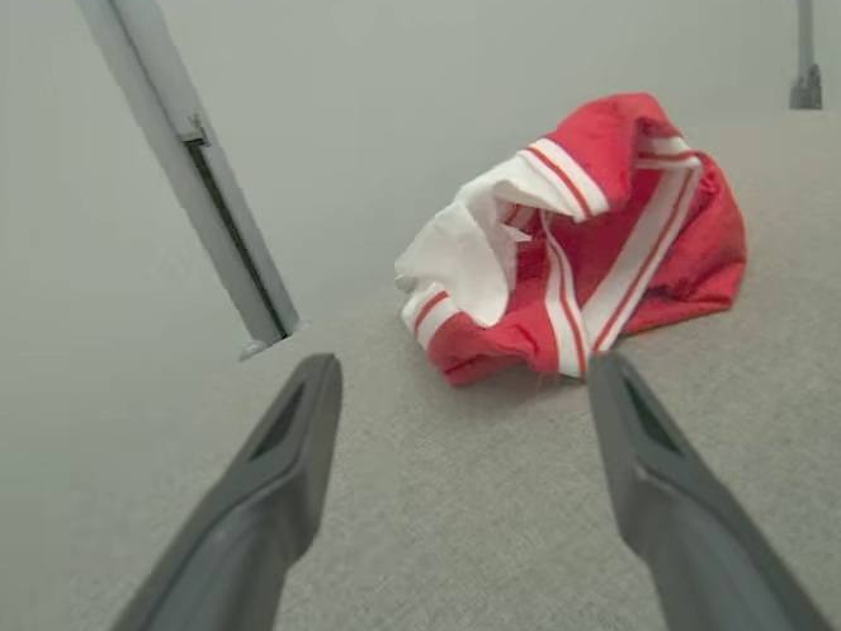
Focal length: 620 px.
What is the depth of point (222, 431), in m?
0.36
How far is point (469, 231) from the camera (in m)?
0.31
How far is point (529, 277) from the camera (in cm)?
32.6
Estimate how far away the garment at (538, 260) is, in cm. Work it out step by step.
True span: about 17.7 cm
Edges: (404, 323), (722, 175)
Span in the image = sqrt((722 - 404)^2 + (323 - 175)^2) = 351 px
Distance = focal length * true span / span in the image = 620 * 17.7 / 351 = 31.3 cm
